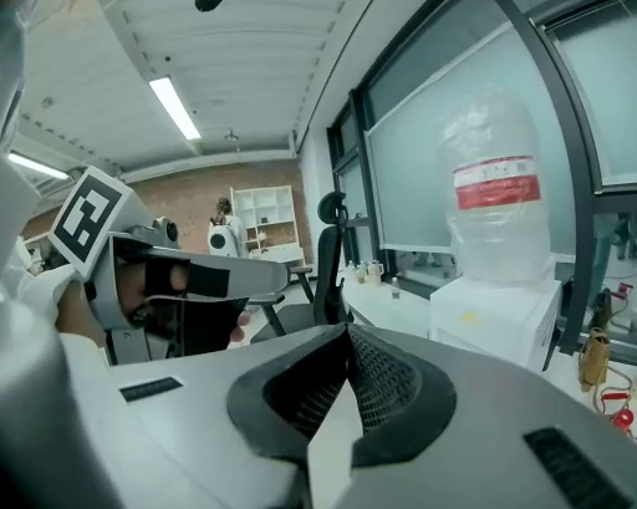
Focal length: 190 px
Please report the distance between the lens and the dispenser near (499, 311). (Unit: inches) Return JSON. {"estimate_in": 10.9}
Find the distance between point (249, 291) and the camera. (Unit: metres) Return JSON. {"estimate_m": 0.126}
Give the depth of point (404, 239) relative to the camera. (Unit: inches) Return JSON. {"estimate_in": 60.0}
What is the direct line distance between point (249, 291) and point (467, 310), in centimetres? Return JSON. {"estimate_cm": 46.8}
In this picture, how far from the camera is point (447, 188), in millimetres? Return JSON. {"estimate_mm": 389}
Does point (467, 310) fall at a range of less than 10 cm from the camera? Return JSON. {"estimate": false}
